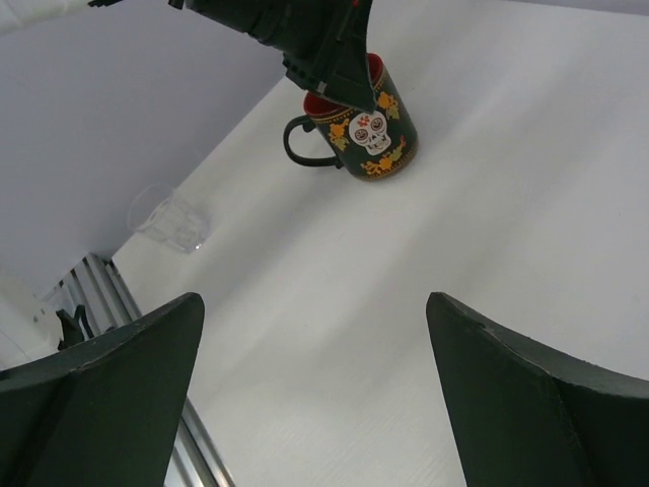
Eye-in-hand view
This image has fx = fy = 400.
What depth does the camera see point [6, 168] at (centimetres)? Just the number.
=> 59.4
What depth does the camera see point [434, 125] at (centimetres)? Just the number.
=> 52.0
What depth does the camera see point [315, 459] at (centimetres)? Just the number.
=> 38.4
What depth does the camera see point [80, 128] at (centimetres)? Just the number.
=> 62.7
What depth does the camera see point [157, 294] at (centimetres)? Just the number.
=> 59.9
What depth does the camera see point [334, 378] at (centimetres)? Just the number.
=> 41.5
